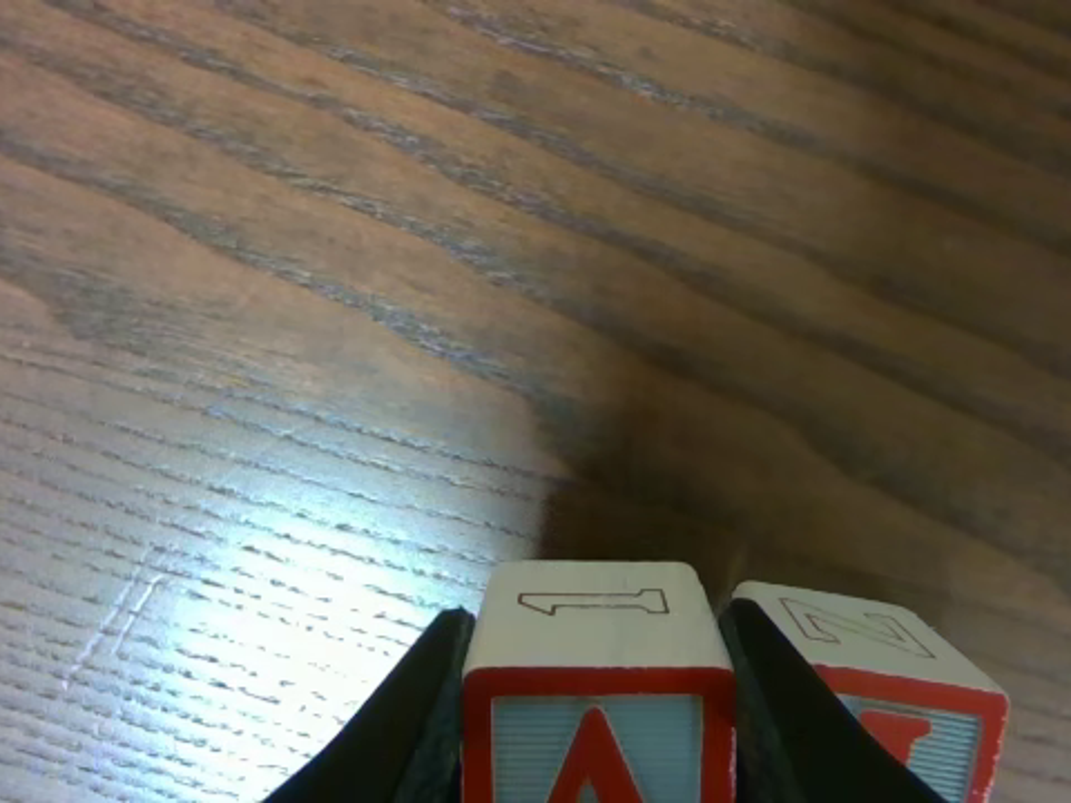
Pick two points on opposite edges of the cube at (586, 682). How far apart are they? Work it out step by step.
Actual size: about 2.9 cm
Edges: (465, 682), (732, 682)
Apparent size = 732 - 465 = 267 px
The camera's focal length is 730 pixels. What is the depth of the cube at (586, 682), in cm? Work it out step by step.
Distance = focal length * actual size / apparent size = 730 * 2.9 / 267 = 7.9 cm
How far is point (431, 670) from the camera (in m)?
0.076
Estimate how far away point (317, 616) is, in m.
0.121
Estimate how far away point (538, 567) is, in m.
0.106
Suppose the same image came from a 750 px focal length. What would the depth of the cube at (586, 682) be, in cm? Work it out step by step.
Distance = focal length * actual size / apparent size = 750 * 2.9 / 267 = 8.1 cm
